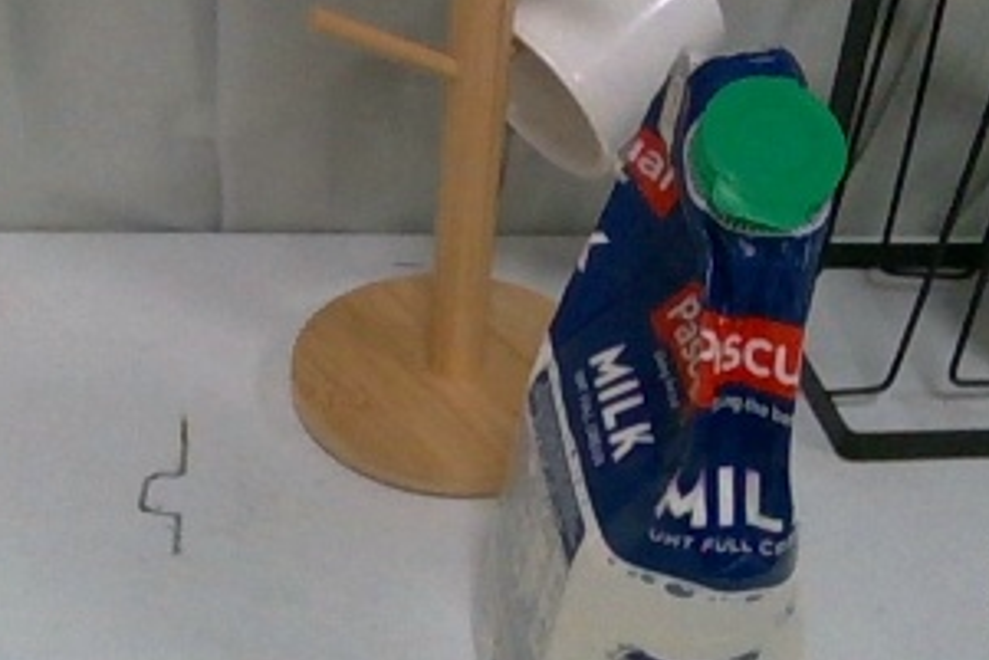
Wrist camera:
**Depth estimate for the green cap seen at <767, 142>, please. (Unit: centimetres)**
26.0 cm.

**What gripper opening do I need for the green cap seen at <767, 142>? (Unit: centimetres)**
2.9 cm.

